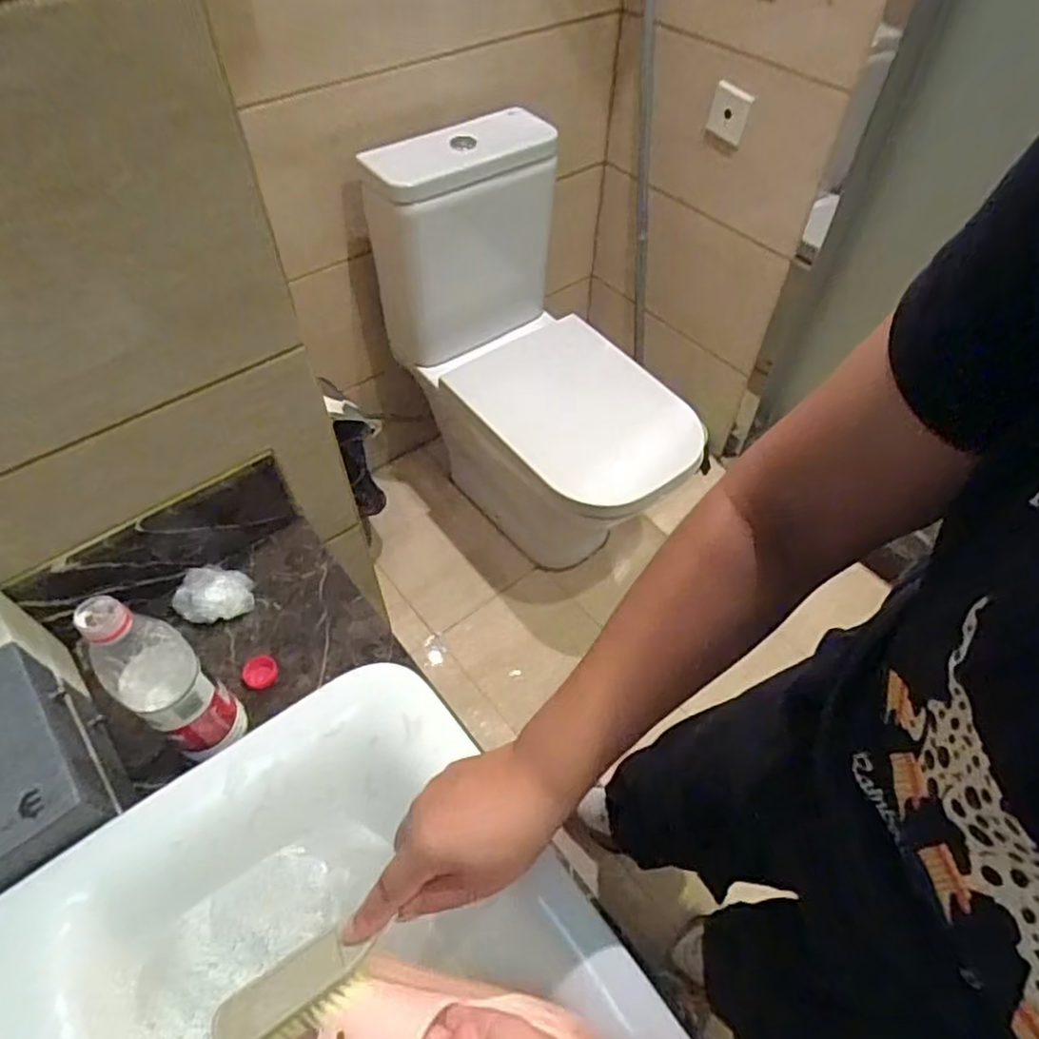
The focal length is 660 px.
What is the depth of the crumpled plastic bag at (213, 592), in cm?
70.1
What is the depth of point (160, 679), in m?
0.510
